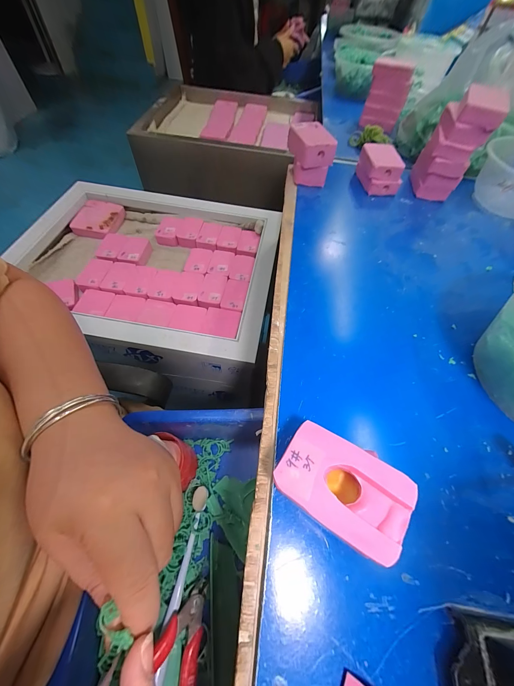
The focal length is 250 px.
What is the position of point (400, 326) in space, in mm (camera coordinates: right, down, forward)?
(144, -17, 254)

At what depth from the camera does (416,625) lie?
0.469 ft

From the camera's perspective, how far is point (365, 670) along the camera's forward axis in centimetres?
13.2

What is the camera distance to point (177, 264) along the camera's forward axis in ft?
1.800

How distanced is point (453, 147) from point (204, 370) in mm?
469

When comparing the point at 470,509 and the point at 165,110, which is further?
the point at 165,110

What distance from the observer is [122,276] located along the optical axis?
0.484 m

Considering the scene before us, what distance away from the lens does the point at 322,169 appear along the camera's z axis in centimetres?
35.8

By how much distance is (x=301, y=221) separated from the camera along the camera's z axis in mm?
333

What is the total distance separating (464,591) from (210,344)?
356 millimetres

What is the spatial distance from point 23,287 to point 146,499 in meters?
0.239

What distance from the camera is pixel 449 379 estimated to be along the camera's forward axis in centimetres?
22.5

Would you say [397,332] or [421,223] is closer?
[397,332]

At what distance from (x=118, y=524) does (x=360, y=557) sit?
0.143m

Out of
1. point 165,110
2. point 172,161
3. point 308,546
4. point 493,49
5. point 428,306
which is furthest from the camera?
point 165,110

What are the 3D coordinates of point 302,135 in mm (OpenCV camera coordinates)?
(63, -287, 351)

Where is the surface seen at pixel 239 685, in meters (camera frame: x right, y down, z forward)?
(-0.009, 0.176, 0.130)

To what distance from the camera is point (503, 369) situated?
0.197m

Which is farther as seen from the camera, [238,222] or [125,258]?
[238,222]

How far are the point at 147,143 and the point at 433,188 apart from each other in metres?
0.669

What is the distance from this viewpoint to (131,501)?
0.129 metres

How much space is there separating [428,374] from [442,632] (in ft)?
0.544

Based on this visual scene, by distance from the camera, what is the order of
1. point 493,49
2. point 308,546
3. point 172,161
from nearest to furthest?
1. point 308,546
2. point 493,49
3. point 172,161
